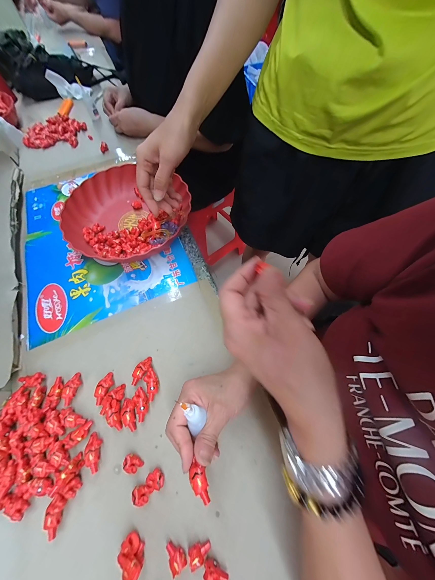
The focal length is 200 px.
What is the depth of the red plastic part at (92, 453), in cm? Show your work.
Endpoints: (97, 433), (91, 472)
Real span ≈ 5.1 cm
Span in the image = √((97 - 91)² + (472 - 433)²) = 39 px
Depth = focal length · real span / span in the image = 200 · 5.1 / 39 = 26.2 cm
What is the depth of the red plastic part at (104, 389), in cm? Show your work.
Endpoints: (113, 373), (95, 400)
Real span ≈ 4.7 cm
Span in the image = √((113 - 95)² + (400 - 373)²) = 32 px
Depth = focal length · real span / span in the image = 200 · 4.7 / 32 = 29.4 cm
